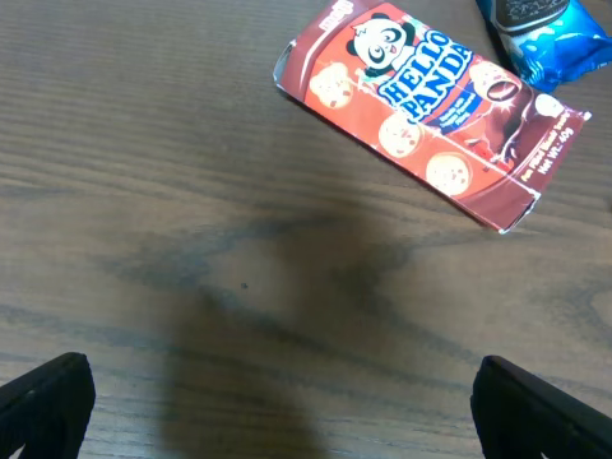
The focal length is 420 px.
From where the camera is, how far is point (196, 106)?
0.774 ft

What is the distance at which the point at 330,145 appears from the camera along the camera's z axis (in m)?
0.235

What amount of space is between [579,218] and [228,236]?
18.9 cm

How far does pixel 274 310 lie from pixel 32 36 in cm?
22.5

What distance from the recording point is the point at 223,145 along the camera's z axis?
0.228 m

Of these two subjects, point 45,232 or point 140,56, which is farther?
point 140,56

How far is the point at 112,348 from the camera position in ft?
0.603

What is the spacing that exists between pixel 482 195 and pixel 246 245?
117 mm

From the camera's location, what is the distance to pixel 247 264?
0.205 m

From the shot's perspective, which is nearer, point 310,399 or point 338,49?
point 310,399

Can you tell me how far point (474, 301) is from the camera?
0.689 feet

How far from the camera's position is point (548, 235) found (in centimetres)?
22.8

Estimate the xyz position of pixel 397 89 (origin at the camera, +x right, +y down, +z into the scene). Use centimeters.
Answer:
(4.4, -6.8, 20.5)

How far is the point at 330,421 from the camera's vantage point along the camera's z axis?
0.183 m

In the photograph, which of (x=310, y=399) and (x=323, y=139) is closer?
(x=310, y=399)

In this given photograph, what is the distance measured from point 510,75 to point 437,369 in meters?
0.146

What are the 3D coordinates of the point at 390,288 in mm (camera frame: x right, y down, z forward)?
(41, 29, 208)
